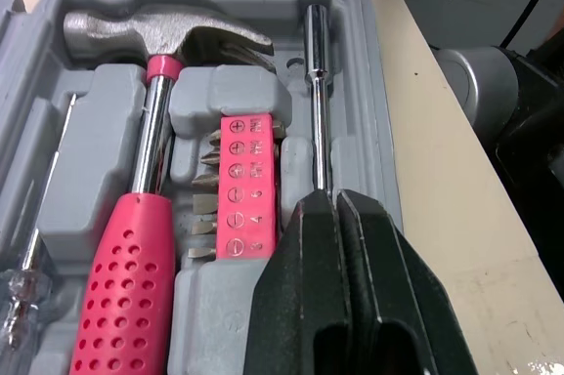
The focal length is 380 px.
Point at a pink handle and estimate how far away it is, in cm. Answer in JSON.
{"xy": [115, 371], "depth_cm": 8.5}
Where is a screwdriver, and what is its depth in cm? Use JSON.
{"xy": [29, 285], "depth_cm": 9.8}
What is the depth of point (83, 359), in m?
0.086
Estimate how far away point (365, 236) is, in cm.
7.3
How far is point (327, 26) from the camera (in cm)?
14.0
